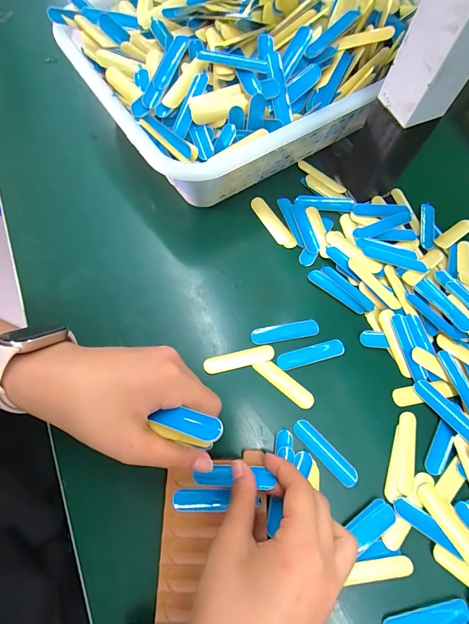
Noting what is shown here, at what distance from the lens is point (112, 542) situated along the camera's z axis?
9.56 inches

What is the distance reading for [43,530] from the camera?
0.245 metres

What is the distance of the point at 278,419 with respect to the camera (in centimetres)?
26.3

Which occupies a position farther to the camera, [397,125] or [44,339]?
[397,125]

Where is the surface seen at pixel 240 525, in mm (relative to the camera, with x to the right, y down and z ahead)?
(4, 129, 187)

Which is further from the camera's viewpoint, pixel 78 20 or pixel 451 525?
pixel 78 20

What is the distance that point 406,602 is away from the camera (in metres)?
0.221

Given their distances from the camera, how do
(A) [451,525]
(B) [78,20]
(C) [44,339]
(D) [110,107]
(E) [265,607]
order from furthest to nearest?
(B) [78,20]
(D) [110,107]
(A) [451,525]
(C) [44,339]
(E) [265,607]

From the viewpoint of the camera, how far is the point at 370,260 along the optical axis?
307mm

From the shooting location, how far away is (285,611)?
0.148m

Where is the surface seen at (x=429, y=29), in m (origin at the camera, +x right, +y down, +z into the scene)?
(0.130, -0.189, 0.207)

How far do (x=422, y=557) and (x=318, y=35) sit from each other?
0.439 meters

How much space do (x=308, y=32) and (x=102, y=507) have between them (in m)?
0.438

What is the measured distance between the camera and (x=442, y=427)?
0.258m

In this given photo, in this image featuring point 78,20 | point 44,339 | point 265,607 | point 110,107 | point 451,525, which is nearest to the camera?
point 265,607

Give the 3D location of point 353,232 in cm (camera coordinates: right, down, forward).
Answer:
(12.3, -8.2, 32.0)

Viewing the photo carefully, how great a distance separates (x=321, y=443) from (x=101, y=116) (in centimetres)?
43.1

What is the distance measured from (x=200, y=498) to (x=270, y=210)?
0.892 feet

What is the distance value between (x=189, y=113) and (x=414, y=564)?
0.404m

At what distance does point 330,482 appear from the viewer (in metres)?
0.246

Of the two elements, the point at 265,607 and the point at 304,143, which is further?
the point at 304,143

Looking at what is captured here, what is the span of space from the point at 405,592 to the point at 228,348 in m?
0.222

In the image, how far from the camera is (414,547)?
0.230m
